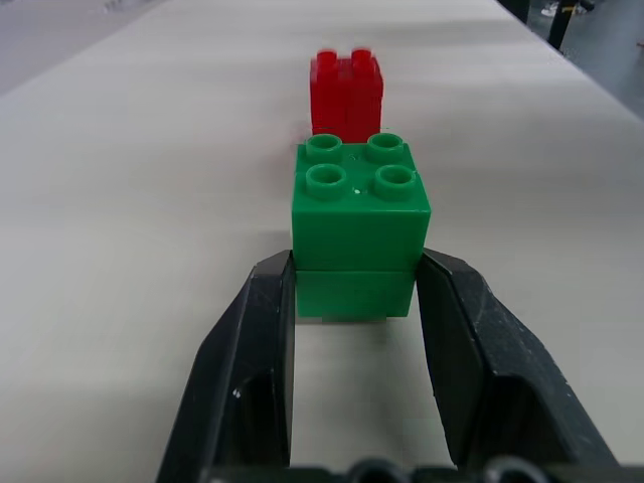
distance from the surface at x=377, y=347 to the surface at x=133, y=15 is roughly 0.50 m
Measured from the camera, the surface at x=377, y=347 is 0.10 m away.
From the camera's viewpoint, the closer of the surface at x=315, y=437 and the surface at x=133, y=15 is the surface at x=315, y=437.
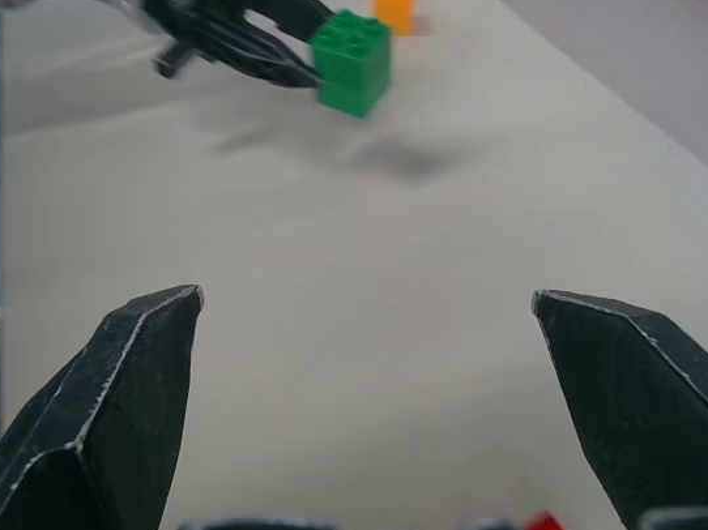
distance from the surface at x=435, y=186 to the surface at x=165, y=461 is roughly 0.24 m
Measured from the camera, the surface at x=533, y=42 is 0.38 m away.
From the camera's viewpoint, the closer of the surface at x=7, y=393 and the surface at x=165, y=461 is the surface at x=165, y=461.
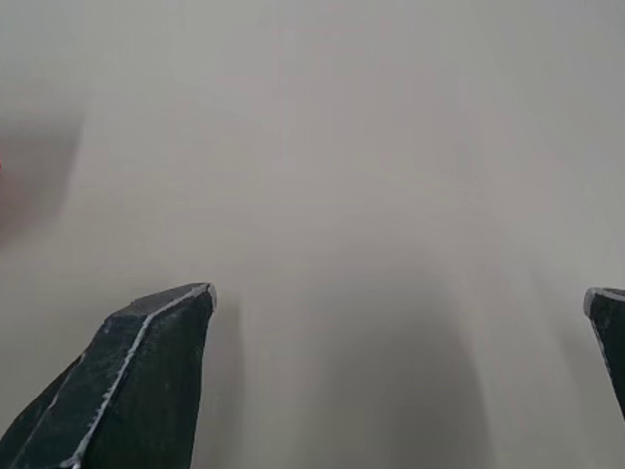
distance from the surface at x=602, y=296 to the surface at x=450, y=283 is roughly 0.04 m
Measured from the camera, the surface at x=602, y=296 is 0.10 m away.
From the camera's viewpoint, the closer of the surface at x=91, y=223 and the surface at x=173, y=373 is the surface at x=173, y=373.
